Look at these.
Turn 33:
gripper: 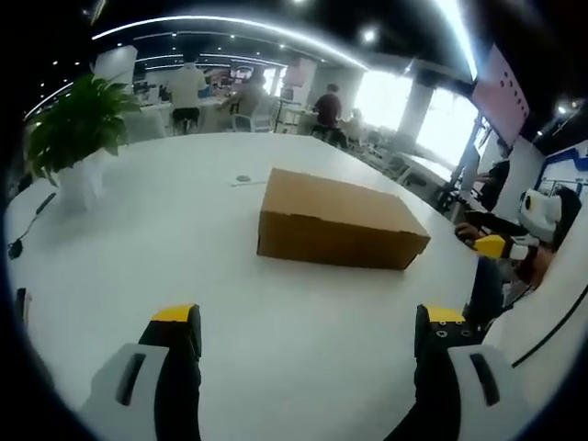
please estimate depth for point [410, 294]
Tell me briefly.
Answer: Roughly 30.6 centimetres.
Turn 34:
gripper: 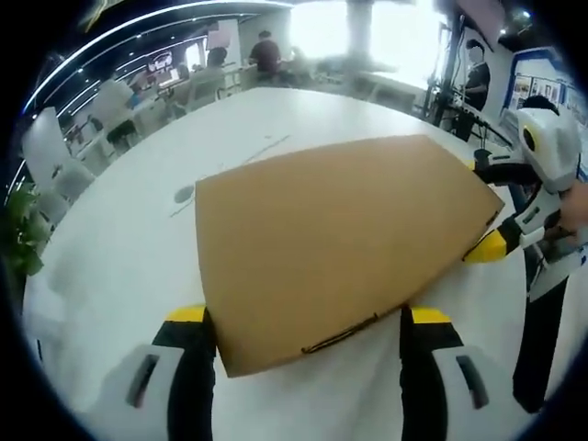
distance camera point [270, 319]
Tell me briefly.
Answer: The depth is 8.8 centimetres.
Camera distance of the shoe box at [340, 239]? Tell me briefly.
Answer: The shoe box at [340, 239] sits about 11.9 centimetres away.
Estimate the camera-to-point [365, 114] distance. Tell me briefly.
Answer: Its depth is about 51.1 centimetres.
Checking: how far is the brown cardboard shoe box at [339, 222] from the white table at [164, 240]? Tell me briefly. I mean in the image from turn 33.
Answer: Best guess: 29.1 centimetres.
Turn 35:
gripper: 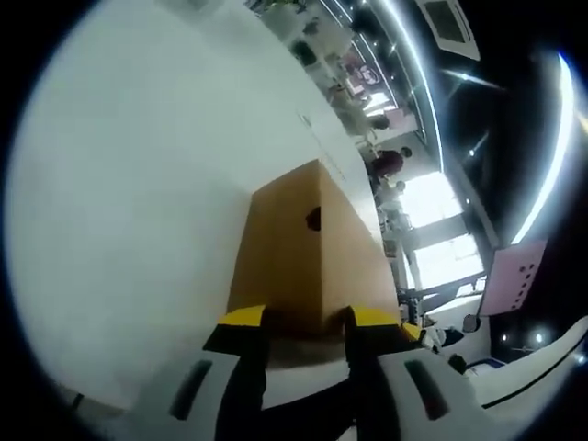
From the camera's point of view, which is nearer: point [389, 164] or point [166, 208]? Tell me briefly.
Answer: Point [166, 208] is closer to the camera.
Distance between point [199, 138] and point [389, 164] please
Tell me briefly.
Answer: Close to 391.0 centimetres.
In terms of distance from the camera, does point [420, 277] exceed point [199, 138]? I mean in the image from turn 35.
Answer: Yep
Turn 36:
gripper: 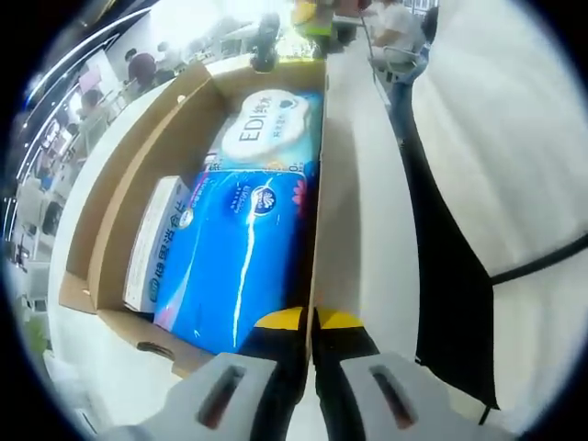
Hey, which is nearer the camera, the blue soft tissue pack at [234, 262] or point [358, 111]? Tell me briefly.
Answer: That's the blue soft tissue pack at [234, 262].
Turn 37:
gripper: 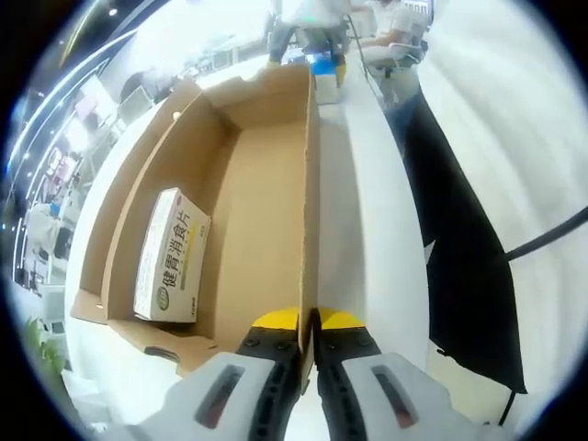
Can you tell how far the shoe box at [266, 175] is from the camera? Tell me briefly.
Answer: Approximately 21.5 centimetres.
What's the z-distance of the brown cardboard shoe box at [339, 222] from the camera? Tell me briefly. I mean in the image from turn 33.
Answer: Estimated at 26.8 centimetres.
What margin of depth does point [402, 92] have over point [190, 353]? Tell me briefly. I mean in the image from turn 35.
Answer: I'd say 360.7 centimetres.
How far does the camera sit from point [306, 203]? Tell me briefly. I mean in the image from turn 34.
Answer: About 13.7 centimetres from the camera.
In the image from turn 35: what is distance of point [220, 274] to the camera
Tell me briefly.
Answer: Around 15.7 centimetres.
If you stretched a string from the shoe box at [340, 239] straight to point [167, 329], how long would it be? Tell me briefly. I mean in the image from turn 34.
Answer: Roughly 11.1 centimetres.
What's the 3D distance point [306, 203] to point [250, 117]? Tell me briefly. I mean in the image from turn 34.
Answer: Close to 50.3 centimetres.
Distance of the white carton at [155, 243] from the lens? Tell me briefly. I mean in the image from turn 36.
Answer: Roughly 11.6 centimetres from the viewpoint.
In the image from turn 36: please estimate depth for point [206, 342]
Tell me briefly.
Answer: Around 9.1 centimetres.
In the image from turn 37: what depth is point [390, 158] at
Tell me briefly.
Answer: The depth is 20.0 centimetres.
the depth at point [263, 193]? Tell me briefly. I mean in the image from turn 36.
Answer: It's 12.7 centimetres away.
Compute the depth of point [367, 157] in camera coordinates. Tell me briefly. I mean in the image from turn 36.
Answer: It's 21.1 centimetres away.
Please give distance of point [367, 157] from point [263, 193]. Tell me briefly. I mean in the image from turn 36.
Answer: They're about 14.4 centimetres apart.
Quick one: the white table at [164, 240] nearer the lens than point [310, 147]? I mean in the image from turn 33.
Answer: Yep
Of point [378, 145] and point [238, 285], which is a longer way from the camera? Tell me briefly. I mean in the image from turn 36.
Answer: Point [378, 145], it's more distant.
